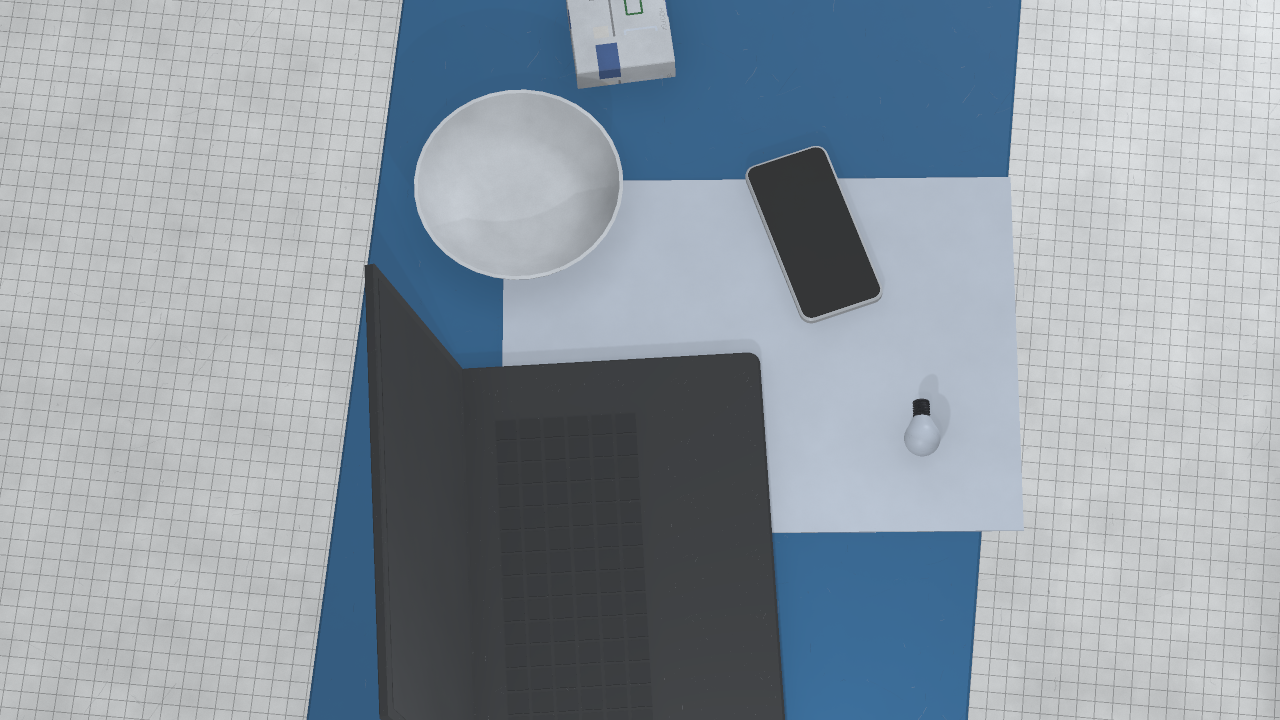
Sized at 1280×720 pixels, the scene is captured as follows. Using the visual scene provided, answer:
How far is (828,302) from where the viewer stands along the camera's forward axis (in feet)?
11.84

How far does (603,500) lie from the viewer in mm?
3542

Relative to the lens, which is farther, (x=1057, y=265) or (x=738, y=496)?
(x=1057, y=265)

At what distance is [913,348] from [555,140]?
0.34m

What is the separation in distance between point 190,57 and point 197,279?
0.25 metres

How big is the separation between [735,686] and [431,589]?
0.26 meters

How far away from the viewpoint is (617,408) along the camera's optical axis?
11.722 feet

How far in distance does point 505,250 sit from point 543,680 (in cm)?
37.0

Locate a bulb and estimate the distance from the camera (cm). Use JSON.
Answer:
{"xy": [922, 430], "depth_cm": 354.3}

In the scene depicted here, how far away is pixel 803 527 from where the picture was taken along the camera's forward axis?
3.54m

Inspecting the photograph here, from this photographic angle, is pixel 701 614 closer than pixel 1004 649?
Yes

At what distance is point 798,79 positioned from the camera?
3.70 meters

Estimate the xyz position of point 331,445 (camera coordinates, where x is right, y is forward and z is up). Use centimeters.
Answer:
(-30.4, 443.5, -8.4)

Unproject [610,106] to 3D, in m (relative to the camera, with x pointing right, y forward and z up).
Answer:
(-0.024, 3.691, 0.208)

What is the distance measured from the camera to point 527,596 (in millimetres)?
3513

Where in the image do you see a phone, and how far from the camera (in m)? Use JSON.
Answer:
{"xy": [813, 234], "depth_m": 3.632}

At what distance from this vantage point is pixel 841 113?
368.4 cm

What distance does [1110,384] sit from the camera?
175.00 inches
